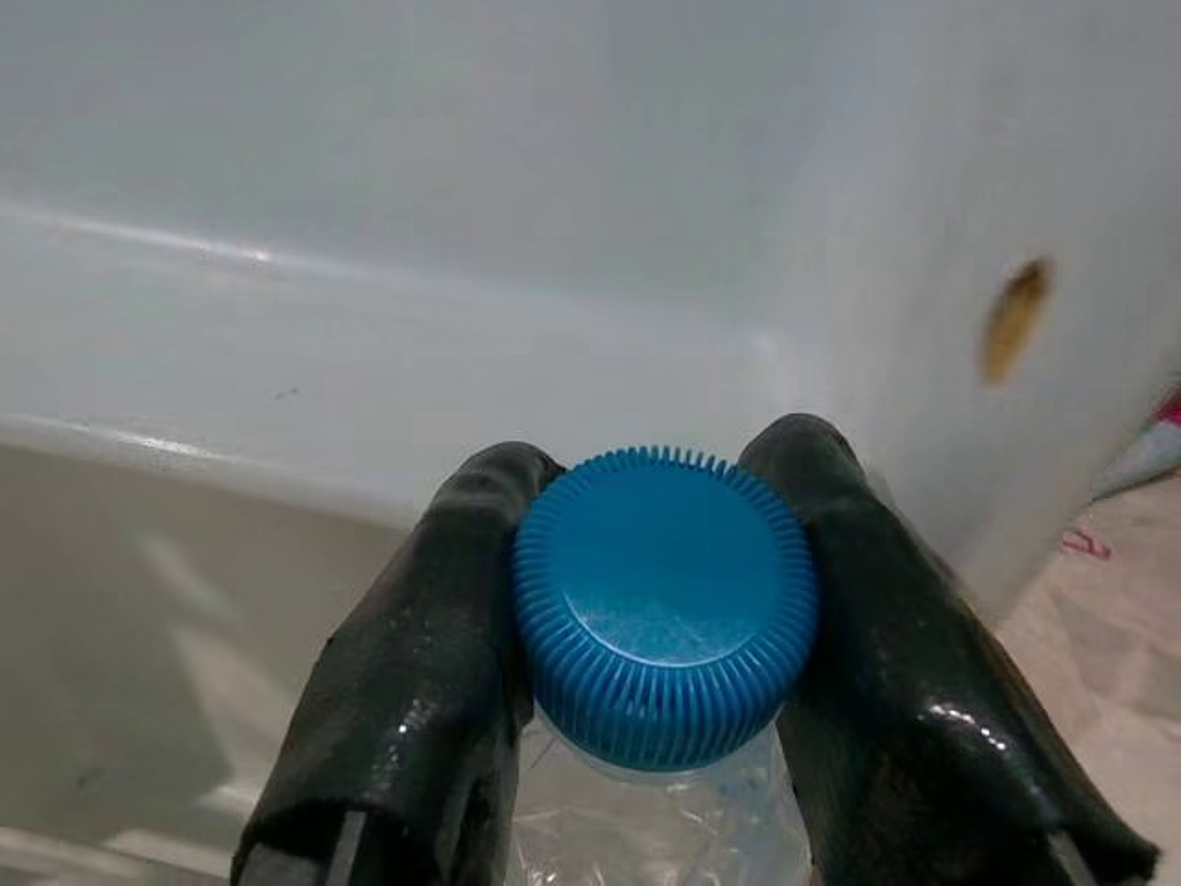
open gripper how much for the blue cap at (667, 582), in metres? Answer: 0.027 metres
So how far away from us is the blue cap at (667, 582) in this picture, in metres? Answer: 0.068 metres
